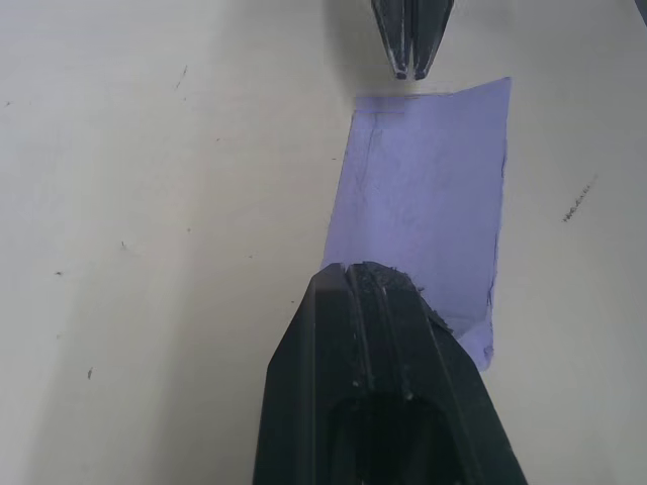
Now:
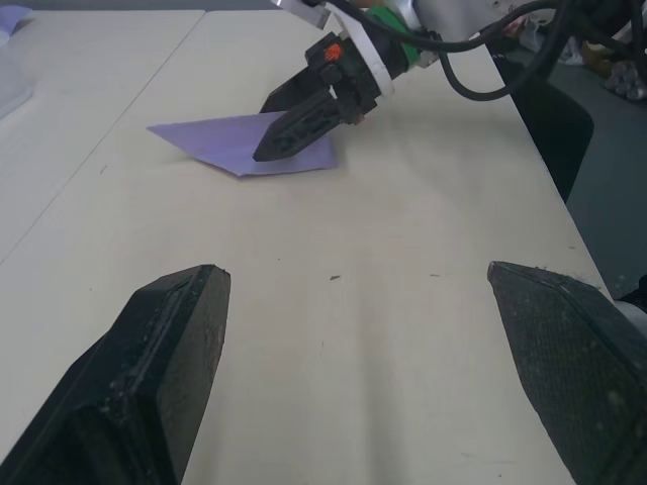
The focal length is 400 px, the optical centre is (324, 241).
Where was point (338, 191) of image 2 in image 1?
out of view
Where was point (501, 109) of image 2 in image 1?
out of view
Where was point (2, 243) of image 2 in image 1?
out of view
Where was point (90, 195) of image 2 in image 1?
out of view
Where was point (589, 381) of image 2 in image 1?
on the gripper
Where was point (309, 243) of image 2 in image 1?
out of view
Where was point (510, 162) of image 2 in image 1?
out of view
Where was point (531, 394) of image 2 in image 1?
on the gripper
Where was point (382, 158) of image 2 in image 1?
out of view
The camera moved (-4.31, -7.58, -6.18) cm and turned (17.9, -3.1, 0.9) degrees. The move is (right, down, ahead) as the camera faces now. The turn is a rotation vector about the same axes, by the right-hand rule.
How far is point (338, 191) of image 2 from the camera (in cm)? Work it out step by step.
Same point in image 1: out of view, so can't triangulate
Depth by eye ≈ 29.8 cm
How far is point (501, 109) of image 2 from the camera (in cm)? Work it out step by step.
Same point in image 1: out of view, so can't triangulate
Depth by eye ≈ 37.3 cm
